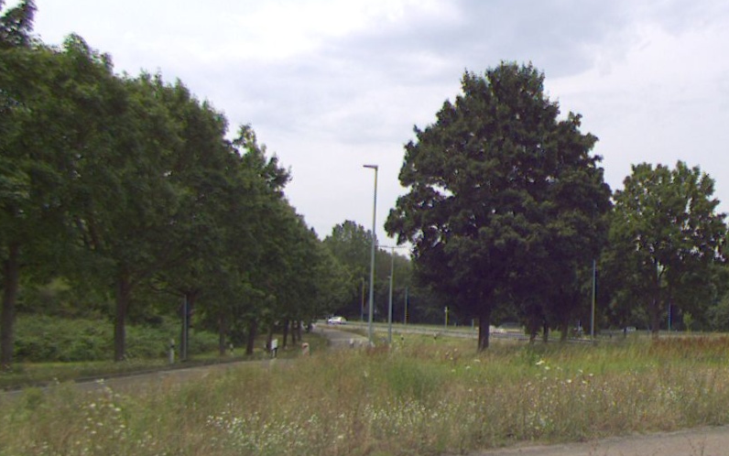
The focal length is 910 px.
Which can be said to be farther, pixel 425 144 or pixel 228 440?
pixel 425 144

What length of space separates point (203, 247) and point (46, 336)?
91.2ft

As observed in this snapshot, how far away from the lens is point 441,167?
4506 cm

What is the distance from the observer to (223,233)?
152 ft

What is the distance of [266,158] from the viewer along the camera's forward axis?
5861 cm

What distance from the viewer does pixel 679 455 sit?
783cm

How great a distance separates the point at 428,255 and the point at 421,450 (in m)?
40.4

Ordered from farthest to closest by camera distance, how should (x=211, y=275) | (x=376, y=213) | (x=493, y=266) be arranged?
(x=211, y=275) → (x=493, y=266) → (x=376, y=213)

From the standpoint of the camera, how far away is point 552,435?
28.8 ft

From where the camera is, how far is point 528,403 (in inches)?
383

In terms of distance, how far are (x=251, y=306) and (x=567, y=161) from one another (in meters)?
29.9

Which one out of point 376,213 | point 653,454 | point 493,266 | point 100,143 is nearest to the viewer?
point 653,454

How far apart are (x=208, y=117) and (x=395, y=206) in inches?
419

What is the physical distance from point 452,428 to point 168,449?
239 cm

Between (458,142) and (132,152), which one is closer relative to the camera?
(132,152)

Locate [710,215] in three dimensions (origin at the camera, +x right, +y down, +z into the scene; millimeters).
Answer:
(22280, -875, 56506)

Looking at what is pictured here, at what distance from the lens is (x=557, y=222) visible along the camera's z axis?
42125mm

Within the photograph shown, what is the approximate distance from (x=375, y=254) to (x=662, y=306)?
27.2 m

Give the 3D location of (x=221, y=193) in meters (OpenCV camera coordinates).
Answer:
(-6.08, -1.38, 41.14)

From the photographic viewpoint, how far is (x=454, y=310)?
49484 mm

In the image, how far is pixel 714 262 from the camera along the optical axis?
6096cm

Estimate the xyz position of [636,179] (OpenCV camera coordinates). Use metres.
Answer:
(18.05, -3.23, 59.08)

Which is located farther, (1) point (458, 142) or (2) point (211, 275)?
(2) point (211, 275)
